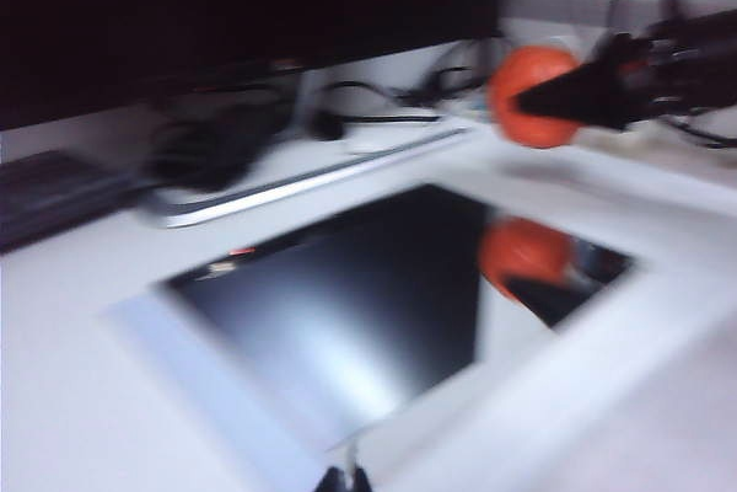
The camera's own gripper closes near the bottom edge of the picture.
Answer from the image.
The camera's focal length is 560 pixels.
if the hand moves 20cm straight ahead, does it still fall short of the dark keyboard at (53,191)
(a) Yes
(b) No
Answer:
a
Should the jaws be shifted right to match up with the dark keyboard?
(a) Yes
(b) No
Answer:
b
